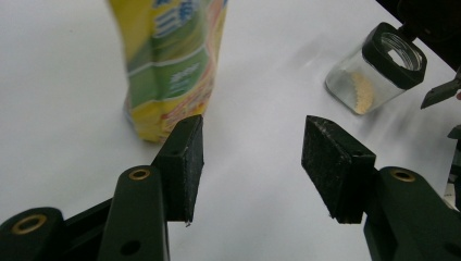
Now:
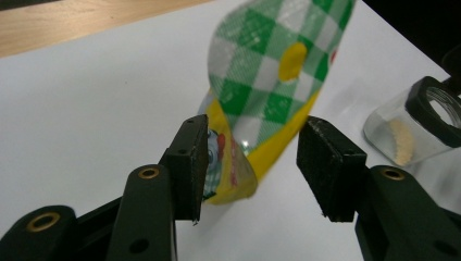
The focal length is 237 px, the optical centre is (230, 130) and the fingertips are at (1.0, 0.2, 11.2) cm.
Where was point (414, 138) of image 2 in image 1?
[373, 87]
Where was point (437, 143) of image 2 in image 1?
[393, 87]
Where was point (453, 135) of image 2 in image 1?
[407, 78]
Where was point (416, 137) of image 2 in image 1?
[375, 86]
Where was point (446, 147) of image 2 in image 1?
[400, 90]
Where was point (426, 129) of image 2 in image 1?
[383, 76]
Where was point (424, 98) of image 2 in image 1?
[380, 44]
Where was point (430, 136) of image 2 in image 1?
[386, 82]
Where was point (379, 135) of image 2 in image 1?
[341, 86]
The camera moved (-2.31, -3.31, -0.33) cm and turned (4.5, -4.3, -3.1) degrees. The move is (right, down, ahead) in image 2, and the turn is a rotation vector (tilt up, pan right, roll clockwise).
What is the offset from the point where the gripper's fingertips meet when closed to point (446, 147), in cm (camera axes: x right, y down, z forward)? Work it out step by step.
Match in image 1: (400, 90)
Lens distortion: small
Without the rotation = (400, 90) rotated by (-4.5, 4.3, 3.1) degrees = (428, 117)
Shift in y = 117 - 147 = -30 px
Pixels from centre = 117 - 130 = -13 px
Depth = (focal length · move down - pixels from centre · move ahead) / shift = (237 · (-3.31) - (-13) · (-0.33)) / (-30) = (-784.47 - 4.29) / (-30) = -788.76 / (-30) = 26.3 cm
Right of the camera ≈ 24.2 cm
Down from the camera ≈ 1.9 cm
From the fingertips = (right, down, depth) - fingertips = (24.2, 1.9, 26.3) - (1.0, 0.2, 11.2) = (23.2, 1.7, 15.1) cm
Between the fingers? no
